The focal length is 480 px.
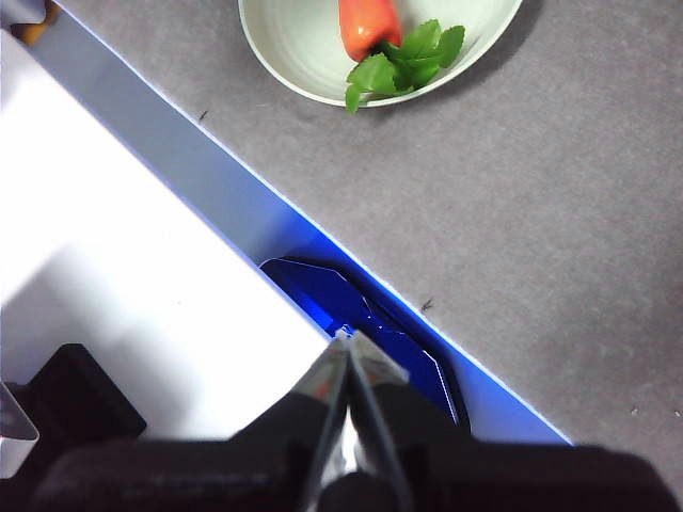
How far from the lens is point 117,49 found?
15.29 inches

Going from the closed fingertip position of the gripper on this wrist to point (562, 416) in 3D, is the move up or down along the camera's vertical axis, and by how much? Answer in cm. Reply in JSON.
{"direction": "down", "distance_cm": 6.7}

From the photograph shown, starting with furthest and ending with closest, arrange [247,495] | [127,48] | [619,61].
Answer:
[127,48]
[619,61]
[247,495]

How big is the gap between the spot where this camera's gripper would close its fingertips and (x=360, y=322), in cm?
81.3

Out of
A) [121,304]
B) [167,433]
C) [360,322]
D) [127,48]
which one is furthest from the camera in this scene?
[360,322]

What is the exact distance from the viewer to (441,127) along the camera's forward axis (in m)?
0.319

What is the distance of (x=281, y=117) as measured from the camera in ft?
1.139

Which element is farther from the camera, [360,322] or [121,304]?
[360,322]

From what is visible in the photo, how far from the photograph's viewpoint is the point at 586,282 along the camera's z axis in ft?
0.930

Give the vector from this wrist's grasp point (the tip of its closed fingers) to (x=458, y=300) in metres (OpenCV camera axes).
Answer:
(0.067, 0.003, 0.165)

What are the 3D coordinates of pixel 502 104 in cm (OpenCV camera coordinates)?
(9.8, -9.7, 31.2)

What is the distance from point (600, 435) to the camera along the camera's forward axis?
27.0 cm

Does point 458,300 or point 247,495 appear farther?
point 458,300

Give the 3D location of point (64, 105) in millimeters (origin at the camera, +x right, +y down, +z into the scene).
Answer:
(-235, -123, 397)

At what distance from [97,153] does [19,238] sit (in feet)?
0.309

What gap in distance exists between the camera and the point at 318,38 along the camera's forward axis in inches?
13.72

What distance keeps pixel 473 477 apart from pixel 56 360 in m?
0.369

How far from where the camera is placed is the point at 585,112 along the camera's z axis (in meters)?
0.299

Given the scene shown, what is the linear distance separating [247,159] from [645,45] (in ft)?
0.878

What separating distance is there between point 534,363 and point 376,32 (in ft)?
0.730

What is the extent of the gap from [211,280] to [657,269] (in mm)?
281

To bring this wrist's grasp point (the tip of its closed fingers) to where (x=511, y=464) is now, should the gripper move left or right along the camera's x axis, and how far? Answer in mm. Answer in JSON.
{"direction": "right", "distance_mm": 19}

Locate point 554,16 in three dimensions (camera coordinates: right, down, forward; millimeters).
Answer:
(132, -154, 312)

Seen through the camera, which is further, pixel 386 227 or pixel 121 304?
pixel 121 304

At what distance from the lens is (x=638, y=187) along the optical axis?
285 mm

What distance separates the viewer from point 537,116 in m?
0.305

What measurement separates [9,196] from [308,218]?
0.262 metres
